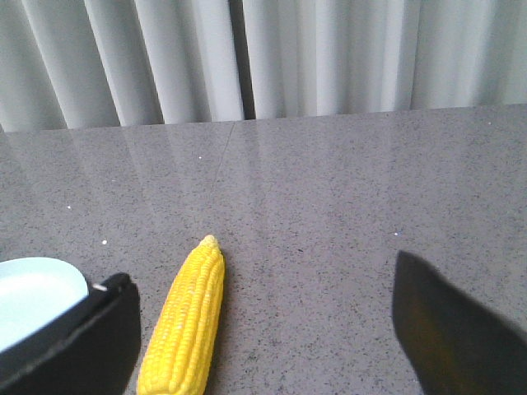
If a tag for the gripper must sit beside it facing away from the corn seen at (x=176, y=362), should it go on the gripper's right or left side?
right
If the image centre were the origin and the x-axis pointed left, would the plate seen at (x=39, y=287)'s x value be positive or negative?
positive
